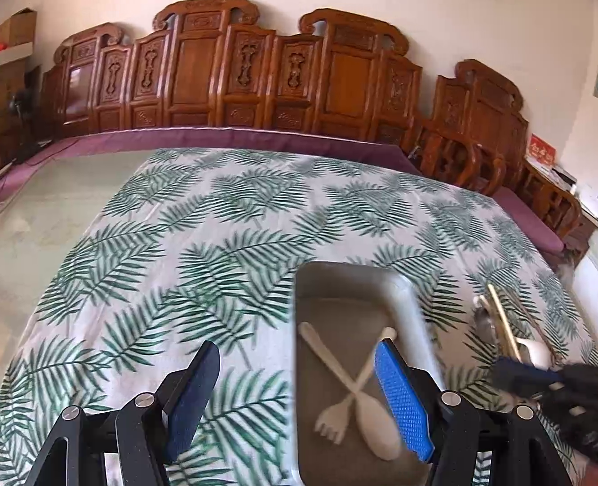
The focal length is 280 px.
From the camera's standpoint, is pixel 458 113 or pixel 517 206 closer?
pixel 517 206

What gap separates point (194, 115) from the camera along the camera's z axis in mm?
1135

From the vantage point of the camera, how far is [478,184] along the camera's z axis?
827mm

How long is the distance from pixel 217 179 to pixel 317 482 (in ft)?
1.596

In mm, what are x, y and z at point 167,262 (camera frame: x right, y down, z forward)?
(-161, 21, 312)

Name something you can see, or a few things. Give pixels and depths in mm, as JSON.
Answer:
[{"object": "tablecloth", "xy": [209, 246], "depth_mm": 346}, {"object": "white fork", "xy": [334, 419], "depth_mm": 191}, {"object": "grey tray", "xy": [409, 300], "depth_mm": 257}, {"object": "white spoon", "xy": [373, 415], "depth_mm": 190}]

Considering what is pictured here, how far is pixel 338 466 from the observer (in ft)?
0.532

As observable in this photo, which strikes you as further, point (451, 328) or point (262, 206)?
point (262, 206)

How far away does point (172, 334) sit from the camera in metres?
0.238

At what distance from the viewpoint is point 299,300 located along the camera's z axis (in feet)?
0.927

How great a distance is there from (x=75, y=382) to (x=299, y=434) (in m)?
0.215

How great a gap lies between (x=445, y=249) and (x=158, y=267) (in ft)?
1.441

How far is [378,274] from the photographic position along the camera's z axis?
0.277 m

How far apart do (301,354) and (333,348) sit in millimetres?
33

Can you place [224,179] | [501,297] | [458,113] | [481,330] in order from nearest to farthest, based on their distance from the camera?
[481,330] < [501,297] < [224,179] < [458,113]

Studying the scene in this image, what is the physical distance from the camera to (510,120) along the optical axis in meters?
1.141

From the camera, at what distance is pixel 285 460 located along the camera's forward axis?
16.5 centimetres

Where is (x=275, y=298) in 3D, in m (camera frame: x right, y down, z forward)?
(-0.026, 0.060, 0.295)
